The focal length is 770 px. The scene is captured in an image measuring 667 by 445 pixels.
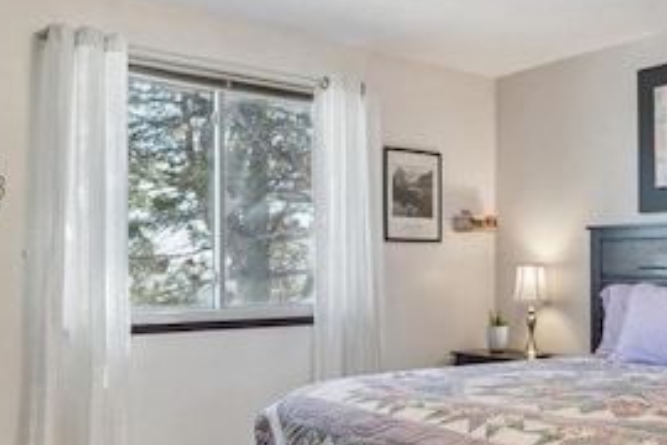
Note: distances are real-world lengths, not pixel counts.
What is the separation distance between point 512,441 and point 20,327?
2.27m

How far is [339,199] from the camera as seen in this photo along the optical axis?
13.8ft

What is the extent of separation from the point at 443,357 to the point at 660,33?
2.21 metres

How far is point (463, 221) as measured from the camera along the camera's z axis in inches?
191

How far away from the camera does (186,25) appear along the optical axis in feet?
12.8

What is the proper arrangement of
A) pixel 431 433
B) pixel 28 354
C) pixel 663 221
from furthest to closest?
pixel 663 221 > pixel 28 354 > pixel 431 433

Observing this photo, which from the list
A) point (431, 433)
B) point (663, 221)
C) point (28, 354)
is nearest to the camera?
point (431, 433)

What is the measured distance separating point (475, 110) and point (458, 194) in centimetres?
57

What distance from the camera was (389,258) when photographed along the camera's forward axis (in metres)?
4.56

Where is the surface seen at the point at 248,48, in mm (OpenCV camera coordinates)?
(-428, -880, 4070)

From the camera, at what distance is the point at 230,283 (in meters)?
4.01

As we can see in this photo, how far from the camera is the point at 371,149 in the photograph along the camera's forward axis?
436 centimetres

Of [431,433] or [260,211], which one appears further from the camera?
[260,211]

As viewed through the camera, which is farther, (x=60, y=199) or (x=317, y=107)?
(x=317, y=107)

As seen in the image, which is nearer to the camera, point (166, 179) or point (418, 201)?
point (166, 179)

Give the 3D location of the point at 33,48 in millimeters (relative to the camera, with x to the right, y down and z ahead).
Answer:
(-1292, -743, 3483)

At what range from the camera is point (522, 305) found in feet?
15.9

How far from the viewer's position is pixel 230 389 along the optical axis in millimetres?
3895

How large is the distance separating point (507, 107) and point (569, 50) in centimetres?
62

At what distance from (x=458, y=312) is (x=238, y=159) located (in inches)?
68.6

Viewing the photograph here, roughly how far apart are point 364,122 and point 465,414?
239 centimetres

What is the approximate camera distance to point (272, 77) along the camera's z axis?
4.15 m

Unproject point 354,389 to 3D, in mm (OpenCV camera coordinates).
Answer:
(79, 603, 2744)
